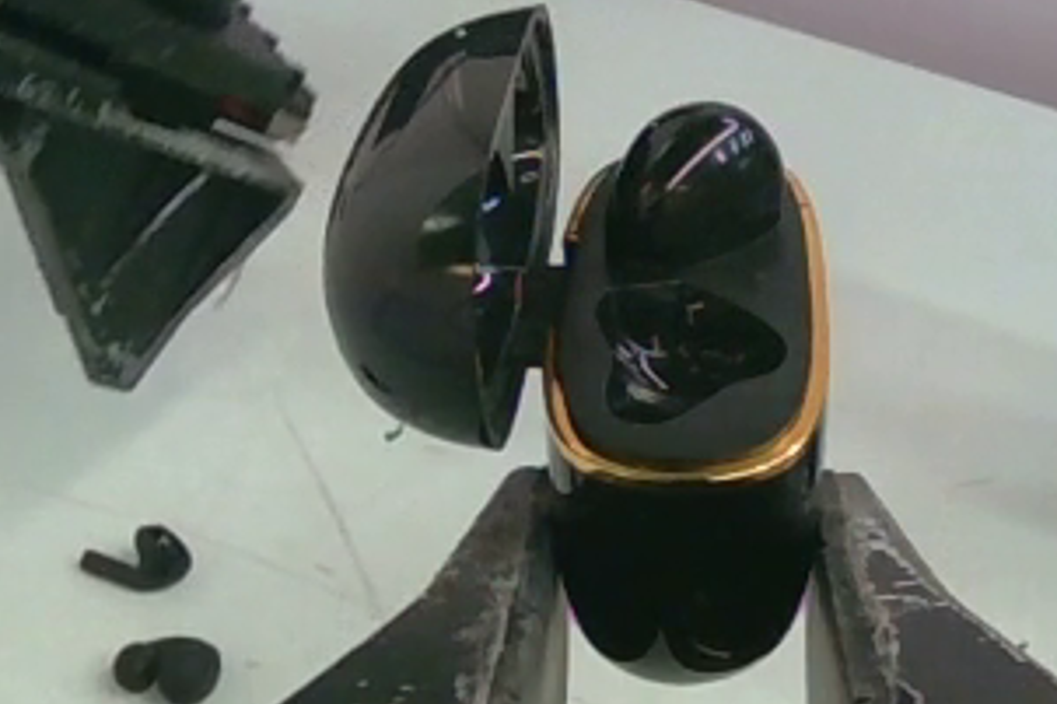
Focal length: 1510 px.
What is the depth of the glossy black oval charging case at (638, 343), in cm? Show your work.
Real span ≈ 5.1 cm
Edge pixels: (400, 73), (813, 540)
Span in pixels = √((813 - 400)² + (540 - 73)²) = 623 px
Depth = focal length · real span / span in pixels = 1510 · 5.1 / 623 = 12.4 cm
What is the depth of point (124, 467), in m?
0.46
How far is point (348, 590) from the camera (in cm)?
43.2
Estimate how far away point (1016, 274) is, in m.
0.60
